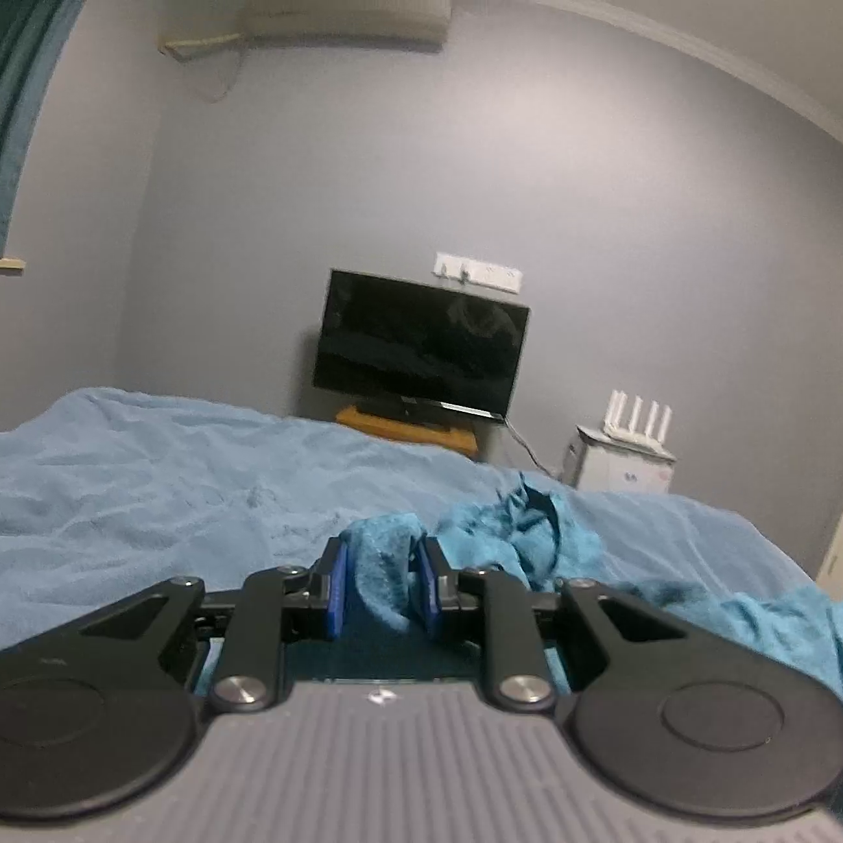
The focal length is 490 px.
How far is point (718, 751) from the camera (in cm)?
3.8
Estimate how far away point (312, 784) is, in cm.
4.4
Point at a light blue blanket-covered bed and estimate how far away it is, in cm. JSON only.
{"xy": [111, 492], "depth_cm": 60.6}
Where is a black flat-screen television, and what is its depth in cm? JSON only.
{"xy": [422, 351], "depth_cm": 174.6}
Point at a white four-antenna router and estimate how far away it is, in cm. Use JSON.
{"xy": [637, 415], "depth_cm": 176.3}
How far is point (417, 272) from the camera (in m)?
1.847
